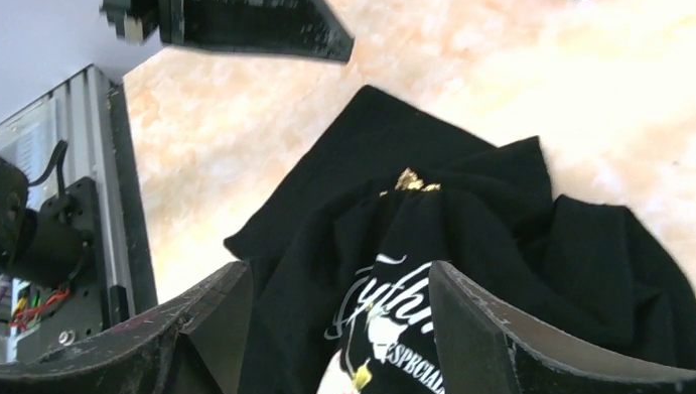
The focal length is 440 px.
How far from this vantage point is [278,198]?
0.384 meters

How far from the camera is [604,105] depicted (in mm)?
321

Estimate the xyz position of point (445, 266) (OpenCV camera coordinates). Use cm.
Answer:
(3.0, 2.2, 13.5)

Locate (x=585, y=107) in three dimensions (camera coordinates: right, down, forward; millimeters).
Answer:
(178, -67, 326)

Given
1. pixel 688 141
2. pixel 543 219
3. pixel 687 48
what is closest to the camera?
pixel 543 219

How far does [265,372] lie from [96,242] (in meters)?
0.241

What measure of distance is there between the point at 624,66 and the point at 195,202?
38.4 cm

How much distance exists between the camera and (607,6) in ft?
1.179

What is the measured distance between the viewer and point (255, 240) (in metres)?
0.371

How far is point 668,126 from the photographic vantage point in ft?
0.976

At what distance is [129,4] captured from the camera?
0.168 m

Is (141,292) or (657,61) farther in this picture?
(141,292)

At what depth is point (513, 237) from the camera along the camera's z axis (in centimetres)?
26.7

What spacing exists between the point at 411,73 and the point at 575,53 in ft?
0.442

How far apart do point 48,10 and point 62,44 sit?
47 mm

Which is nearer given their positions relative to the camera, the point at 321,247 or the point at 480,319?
the point at 480,319

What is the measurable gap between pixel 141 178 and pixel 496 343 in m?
0.460

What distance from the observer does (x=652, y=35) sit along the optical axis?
1.094 ft

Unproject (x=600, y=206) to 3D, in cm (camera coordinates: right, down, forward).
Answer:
(15.1, 0.6, 25.8)

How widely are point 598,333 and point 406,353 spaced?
0.094 m

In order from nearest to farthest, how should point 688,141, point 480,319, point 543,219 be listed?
1. point 480,319
2. point 543,219
3. point 688,141

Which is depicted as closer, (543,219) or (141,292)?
(543,219)

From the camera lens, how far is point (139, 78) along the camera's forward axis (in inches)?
21.91
